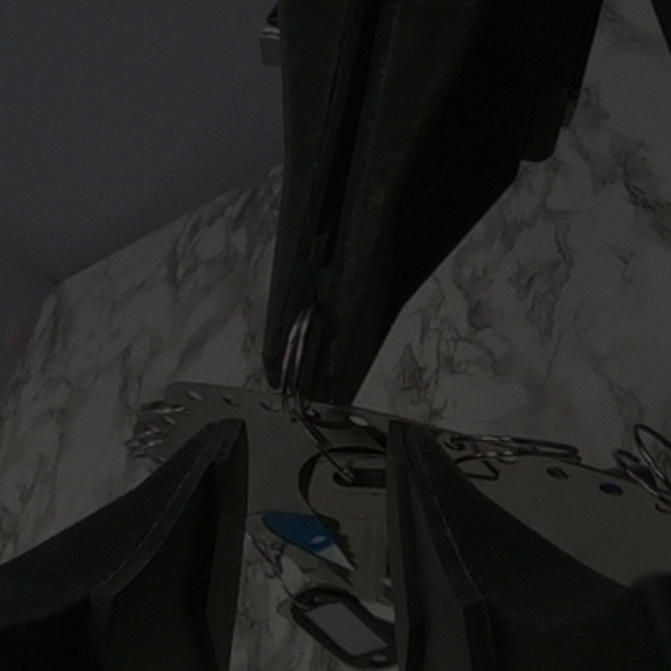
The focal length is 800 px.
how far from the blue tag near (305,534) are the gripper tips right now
33 millimeters.
